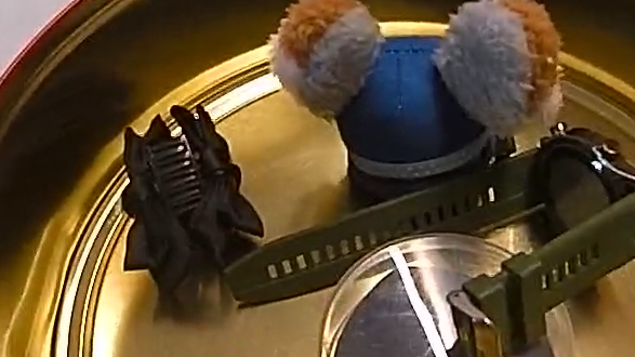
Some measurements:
If the green watch @ (x=566, y=192) got shoved away from the black hair clip @ (x=185, y=212), would it move to the right from the camera's view?
[A] no [B] yes
[B] yes
Always grabbing the leftmost remaining item in view, which of the green watch @ (x=566, y=192) or the black hair clip @ (x=185, y=212) gets picked second?
[A] the green watch [B] the black hair clip
[A] the green watch
